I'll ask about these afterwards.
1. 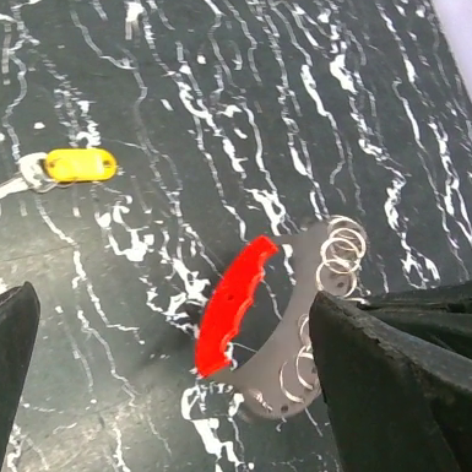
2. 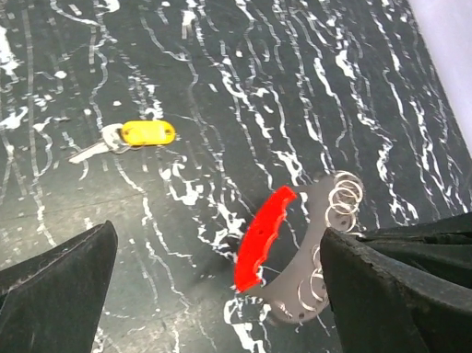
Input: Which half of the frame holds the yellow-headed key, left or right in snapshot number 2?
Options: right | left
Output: left
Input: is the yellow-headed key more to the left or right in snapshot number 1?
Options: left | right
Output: left
